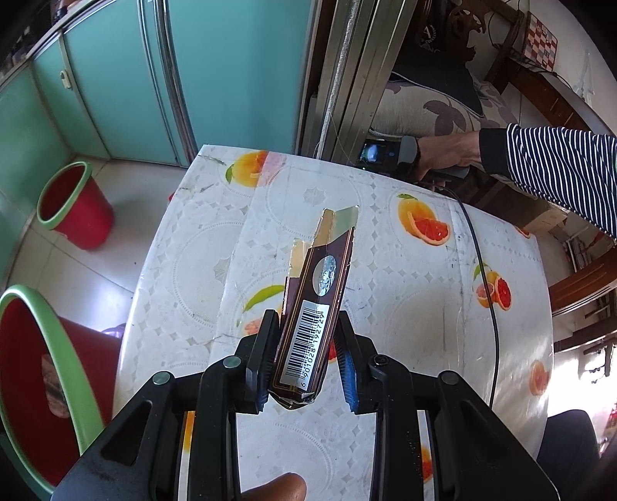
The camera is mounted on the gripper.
Prompt: Can you estimate how far point 290,104 is from point 390,216? In centimeters, please.
Response: about 39.2 centimetres

Prompt: Measure point 317,444 to the fruit-patterned table at pixel 424,308, straight line. In centimeters, please.
Response: about 14.7 centimetres

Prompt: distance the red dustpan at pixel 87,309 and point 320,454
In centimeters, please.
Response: red dustpan not visible

Prompt: in the picture how much farther away point 269,185 is than point 299,352
In centimeters, please.
Response: about 13.2 centimetres

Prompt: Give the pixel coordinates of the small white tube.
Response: not visible

Prompt: Check whether the distance from the camera to the flattened brown cigarette pack exceeds 5.4 centimetres.
Response: yep

